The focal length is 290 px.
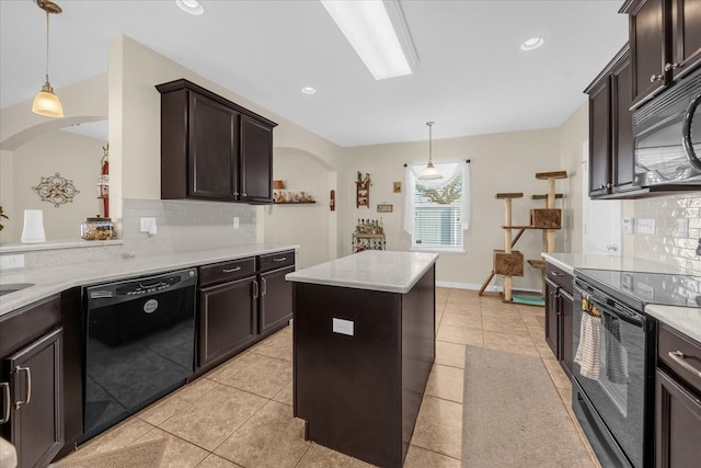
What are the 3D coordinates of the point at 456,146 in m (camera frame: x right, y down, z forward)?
(1.86, -1.54, 5.15)

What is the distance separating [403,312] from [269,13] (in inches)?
88.4

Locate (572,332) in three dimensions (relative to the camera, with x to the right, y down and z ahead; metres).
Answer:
(1.56, 0.69, 2.06)

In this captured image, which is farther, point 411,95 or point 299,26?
point 411,95

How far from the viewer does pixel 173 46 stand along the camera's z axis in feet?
8.18

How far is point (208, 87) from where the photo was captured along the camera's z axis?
3082mm

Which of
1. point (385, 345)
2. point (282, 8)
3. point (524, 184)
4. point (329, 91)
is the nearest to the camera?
point (385, 345)

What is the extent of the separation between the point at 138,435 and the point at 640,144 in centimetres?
329

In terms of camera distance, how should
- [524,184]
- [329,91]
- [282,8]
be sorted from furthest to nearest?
1. [524,184]
2. [329,91]
3. [282,8]

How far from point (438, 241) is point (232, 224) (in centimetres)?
362

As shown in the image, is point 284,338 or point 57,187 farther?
point 57,187

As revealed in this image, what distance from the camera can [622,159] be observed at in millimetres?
1982

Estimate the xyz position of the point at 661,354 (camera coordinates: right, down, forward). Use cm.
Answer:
(115, 45, 108)

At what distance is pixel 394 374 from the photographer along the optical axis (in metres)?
1.44

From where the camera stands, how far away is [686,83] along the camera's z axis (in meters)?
1.26

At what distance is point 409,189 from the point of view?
5438mm

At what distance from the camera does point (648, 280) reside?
62.1 inches

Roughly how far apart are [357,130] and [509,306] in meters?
3.57

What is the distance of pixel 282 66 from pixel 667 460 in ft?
11.5

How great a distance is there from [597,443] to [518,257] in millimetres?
2968

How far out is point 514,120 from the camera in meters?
4.30

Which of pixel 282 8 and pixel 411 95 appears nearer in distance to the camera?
pixel 282 8

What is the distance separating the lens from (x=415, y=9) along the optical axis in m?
2.06
